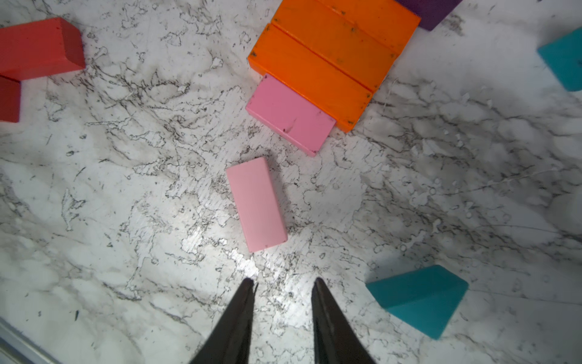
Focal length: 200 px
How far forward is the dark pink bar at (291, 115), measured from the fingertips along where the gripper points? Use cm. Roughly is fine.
9
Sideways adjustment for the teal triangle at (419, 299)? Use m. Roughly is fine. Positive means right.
0.09
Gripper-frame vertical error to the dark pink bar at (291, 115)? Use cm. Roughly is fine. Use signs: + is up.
6
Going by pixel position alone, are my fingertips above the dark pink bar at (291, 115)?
Nope
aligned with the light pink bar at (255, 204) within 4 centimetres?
Yep
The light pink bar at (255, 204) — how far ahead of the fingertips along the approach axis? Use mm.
61
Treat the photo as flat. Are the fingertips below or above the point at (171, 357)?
Above
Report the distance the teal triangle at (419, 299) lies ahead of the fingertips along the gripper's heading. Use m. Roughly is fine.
0.02
